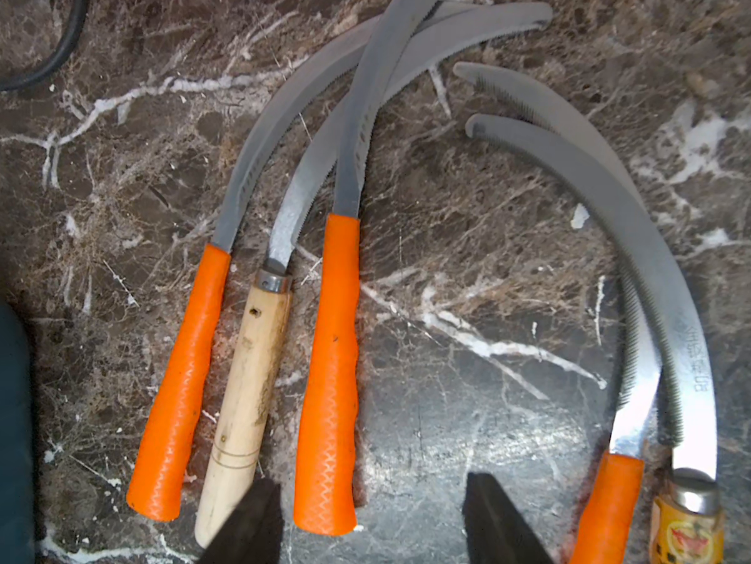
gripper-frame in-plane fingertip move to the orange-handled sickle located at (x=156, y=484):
left by 0.12 m, down by 0.12 m
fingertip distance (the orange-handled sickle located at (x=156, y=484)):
0.19 m
